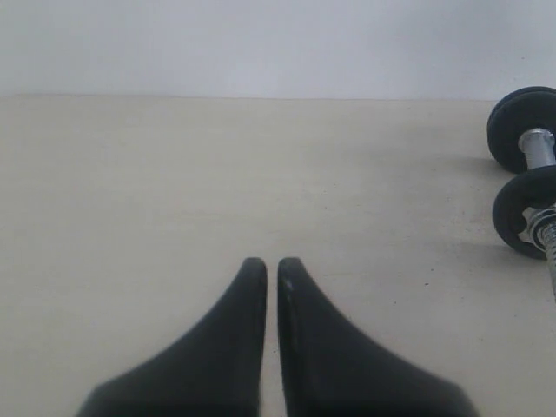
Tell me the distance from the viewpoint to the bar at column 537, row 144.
That's 17.0 inches.
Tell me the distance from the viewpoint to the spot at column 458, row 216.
That's 16.4 inches.
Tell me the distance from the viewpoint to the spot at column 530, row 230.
That's 13.4 inches.
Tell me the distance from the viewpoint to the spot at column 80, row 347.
That's 11.9 inches.
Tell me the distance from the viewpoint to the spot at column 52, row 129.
That's 22.9 inches.
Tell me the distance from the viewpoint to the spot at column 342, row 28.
That's 23.9 inches.
